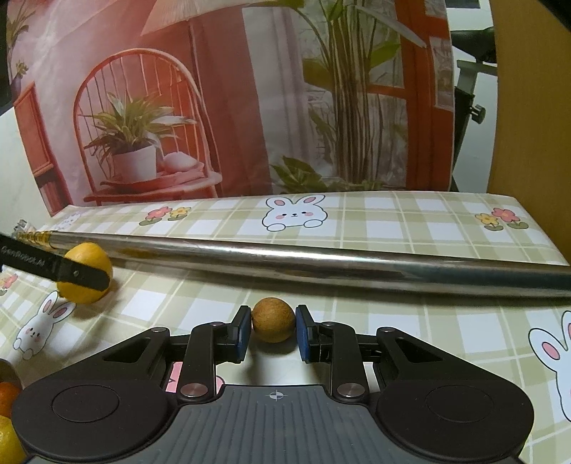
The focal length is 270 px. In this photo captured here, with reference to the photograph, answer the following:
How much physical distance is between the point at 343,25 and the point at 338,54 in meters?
0.062

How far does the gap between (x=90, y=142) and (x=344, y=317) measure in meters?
0.741

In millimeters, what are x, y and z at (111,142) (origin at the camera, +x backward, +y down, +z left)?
(-546, -271, 413)

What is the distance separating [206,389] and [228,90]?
20.87 inches

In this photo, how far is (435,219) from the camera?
24.8cm

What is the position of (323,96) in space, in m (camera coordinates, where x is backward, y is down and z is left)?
(-0.431, -0.283, -0.091)

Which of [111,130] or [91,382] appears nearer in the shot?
[91,382]

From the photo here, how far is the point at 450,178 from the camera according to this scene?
0.456 metres

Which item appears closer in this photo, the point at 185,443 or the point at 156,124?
the point at 185,443

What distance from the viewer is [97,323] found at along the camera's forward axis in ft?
0.638

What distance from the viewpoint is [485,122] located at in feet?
1.719

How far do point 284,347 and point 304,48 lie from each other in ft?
1.584

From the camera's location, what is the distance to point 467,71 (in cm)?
45.5

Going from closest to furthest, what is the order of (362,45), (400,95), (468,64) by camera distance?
(362,45), (400,95), (468,64)

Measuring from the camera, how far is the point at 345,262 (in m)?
0.177

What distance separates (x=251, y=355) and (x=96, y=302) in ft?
0.571

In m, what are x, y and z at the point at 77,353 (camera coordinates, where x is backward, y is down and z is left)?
(-0.167, 0.088, 0.166)

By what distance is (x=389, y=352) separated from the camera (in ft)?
0.242

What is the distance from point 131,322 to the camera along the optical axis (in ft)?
0.631

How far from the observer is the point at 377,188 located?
50.8 centimetres

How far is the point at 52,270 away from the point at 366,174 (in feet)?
1.725

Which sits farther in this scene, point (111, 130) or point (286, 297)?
point (111, 130)

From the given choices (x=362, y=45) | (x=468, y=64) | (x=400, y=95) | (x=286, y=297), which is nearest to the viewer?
(x=286, y=297)
